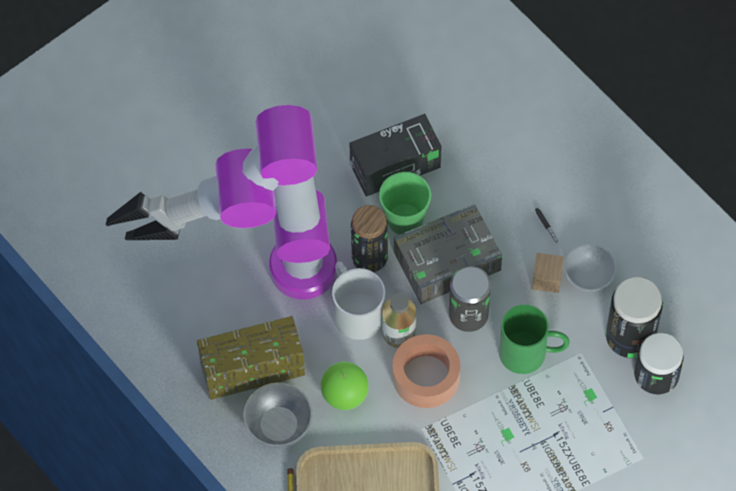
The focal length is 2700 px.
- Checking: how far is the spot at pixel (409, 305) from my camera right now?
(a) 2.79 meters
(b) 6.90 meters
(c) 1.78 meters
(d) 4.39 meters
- d
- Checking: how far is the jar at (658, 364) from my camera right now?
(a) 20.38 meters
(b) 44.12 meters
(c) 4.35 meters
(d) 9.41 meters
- c
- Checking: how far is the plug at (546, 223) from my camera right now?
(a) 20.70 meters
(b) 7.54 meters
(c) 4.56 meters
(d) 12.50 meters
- c
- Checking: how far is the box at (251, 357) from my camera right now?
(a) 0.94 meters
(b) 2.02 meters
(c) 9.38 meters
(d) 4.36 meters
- d
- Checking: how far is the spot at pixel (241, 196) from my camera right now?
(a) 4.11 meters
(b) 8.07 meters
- a
